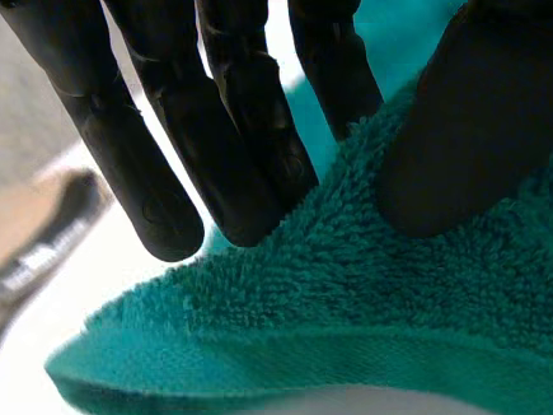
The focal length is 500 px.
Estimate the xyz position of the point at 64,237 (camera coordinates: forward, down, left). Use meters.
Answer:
(0.380, 0.023, 0.158)

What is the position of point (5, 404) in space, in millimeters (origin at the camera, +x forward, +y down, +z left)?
(255, 101, 139)

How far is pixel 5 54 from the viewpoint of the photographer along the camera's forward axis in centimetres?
66.9

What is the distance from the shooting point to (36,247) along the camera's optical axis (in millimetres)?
379

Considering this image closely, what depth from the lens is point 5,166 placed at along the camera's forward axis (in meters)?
0.707

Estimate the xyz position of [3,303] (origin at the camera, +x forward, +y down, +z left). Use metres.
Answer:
(0.326, 0.062, 0.176)

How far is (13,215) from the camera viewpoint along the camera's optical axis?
40.3cm

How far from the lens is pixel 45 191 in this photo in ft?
1.320

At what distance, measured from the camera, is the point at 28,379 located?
0.260m

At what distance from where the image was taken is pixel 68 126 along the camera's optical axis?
718 mm

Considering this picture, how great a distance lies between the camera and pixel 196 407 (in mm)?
183

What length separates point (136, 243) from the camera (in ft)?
1.036
